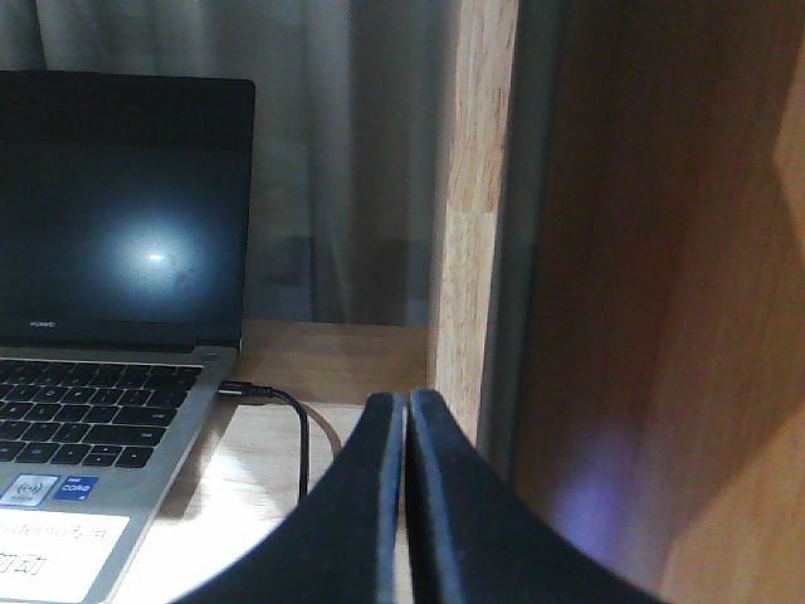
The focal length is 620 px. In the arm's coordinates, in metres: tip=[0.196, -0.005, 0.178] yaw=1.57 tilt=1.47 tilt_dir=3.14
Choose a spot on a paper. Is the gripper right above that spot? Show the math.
Paper: at (54, 553)
Spot straight below the gripper: below the picture
Gap right in the picture ≈ -0.162 m
Gap up in the picture ≈ 0.128 m
Picture right, in the arm's axes = (cos(yaw), sin(yaw)) = (cos(1.57), sin(1.57)) = (0.001, 1.000)
Picture up, in the arm's axes = (-sin(yaw), cos(yaw)) = (-1.000, 0.001)
Move = gap right · picture right + gap up · picture up = -0.162 · (0.001, 1.000) + 0.128 · (-1.000, 0.001) = (-0.128, -0.162) m
Goal = tip + move = (0.196, -0.005) + (-0.128, -0.162) = (0.068, -0.167) m
Distance to move = √((-0.128)² + (-0.162)²) = 0.206 m
Lined up (within 0.02 m)? 0.206 ≥ 0.02, so no
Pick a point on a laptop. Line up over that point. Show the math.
Laptop: at (127, 169)
Spot straight below the gripper: below the picture
Gap right in the picture ≈ -0.206 m
Gap up in the picture ≈ 0.386 m
Picture right, in the arm's axes = (cos(yaw), sin(yaw)) = (cos(1.57), sin(1.57)) = (0.001, 1.000)
Picture up, in the arm's axes = (-sin(yaw), cos(yaw)) = (-1.000, 0.001)
Move = gap right · picture right + gap up · picture up = -0.206 · (0.001, 1.000) + 0.386 · (-1.000, 0.001) = (-0.386, -0.206) m
Goal = tip + move = (0.196, -0.005) + (-0.386, -0.206) = (-0.190, -0.211) m
Distance to move = √((-0.386)² + (-0.206)²) = 0.438 m
Lined up before moving (within 0.02 m)? 0.438 ≥ 0.02, so no
